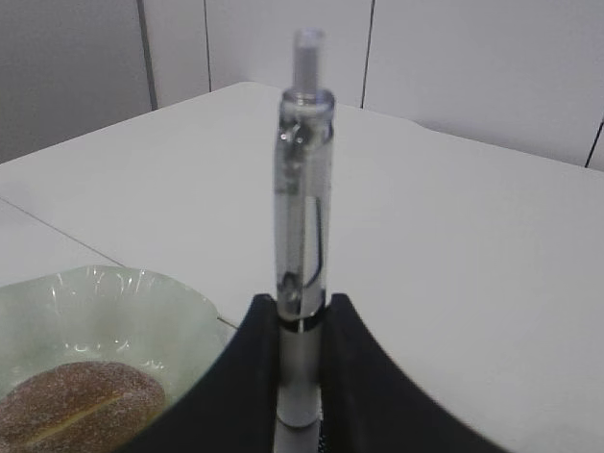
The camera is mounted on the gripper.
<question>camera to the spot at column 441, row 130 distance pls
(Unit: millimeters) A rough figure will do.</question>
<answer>Around 876 millimetres.</answer>
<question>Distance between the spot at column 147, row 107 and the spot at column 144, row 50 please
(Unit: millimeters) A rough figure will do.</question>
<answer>Around 148 millimetres, point to point.</answer>
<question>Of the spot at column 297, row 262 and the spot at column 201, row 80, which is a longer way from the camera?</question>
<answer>That's the spot at column 201, row 80.</answer>
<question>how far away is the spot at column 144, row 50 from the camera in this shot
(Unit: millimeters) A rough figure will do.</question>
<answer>Close to 1201 millimetres.</answer>
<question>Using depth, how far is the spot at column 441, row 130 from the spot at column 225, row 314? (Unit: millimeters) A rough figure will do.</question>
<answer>approx 607 millimetres</answer>
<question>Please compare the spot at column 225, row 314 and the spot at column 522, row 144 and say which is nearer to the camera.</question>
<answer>I'd say the spot at column 225, row 314.</answer>
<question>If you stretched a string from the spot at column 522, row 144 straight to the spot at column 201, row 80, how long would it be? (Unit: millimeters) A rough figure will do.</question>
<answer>Around 753 millimetres.</answer>
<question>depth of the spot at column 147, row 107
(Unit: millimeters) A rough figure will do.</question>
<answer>I'd estimate 1274 millimetres.</answer>
